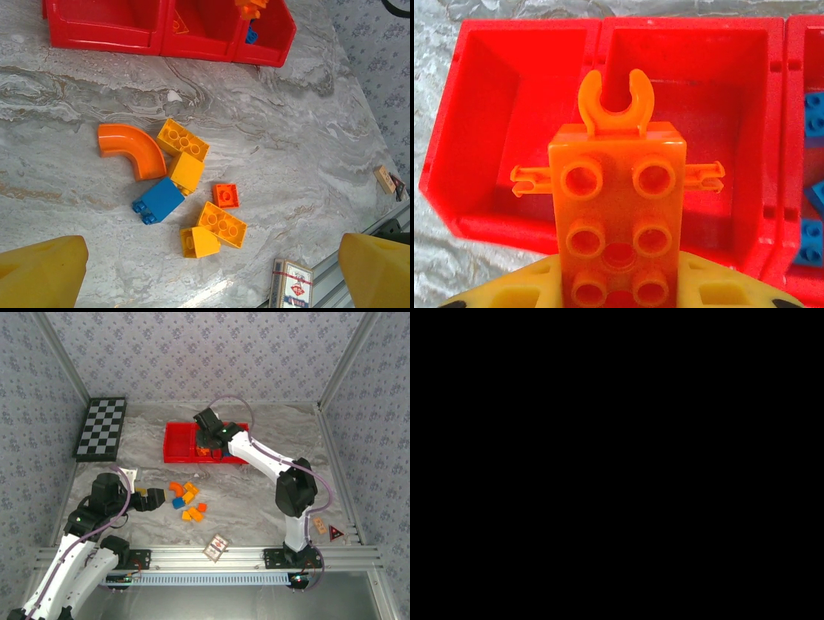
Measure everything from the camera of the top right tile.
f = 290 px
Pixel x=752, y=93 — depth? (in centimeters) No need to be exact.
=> 21
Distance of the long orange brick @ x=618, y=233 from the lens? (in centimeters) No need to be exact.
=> 7
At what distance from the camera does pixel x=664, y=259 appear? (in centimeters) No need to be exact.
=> 7
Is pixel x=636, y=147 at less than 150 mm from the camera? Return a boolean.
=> True
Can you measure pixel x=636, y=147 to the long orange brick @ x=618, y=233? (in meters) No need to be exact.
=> 0.02
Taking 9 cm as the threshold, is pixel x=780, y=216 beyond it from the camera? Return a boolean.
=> True
